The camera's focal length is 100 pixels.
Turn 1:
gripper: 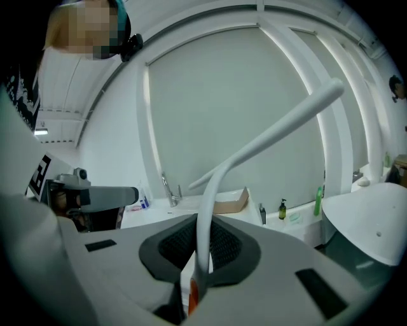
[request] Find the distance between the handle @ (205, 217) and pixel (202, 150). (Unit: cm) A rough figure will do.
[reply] 72 cm
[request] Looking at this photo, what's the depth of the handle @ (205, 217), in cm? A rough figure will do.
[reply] 9 cm
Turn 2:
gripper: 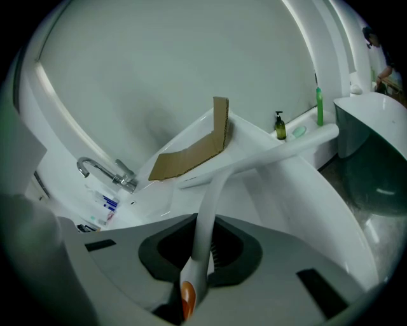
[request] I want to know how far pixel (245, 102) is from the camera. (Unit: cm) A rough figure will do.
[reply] 42 cm
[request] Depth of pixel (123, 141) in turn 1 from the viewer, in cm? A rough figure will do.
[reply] 79 cm
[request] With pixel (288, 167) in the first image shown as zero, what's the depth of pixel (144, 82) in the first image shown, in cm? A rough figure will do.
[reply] 19 cm
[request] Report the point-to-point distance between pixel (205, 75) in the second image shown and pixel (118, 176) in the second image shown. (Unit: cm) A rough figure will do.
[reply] 59 cm
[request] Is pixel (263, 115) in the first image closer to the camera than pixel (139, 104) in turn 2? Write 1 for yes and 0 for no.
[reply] 0
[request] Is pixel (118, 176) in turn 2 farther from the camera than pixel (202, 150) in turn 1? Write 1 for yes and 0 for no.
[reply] 0
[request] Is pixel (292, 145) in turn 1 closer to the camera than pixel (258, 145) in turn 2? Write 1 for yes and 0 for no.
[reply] 0
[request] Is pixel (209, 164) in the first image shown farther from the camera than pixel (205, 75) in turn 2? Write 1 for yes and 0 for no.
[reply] 1
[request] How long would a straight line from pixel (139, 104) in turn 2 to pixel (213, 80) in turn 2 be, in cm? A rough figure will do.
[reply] 37 cm
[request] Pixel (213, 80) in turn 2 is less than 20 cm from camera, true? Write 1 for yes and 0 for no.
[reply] 0
